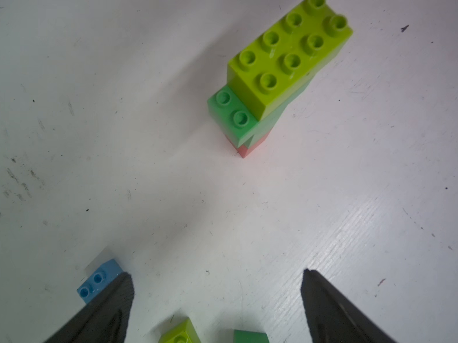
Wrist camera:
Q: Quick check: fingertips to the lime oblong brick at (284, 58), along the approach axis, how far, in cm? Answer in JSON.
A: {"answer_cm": 5.2}
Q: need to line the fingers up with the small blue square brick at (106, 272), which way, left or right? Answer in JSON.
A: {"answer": "left"}
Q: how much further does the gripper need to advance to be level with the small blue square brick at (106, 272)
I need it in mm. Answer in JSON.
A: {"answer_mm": 58}
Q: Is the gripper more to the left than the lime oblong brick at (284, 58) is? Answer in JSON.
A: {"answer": true}
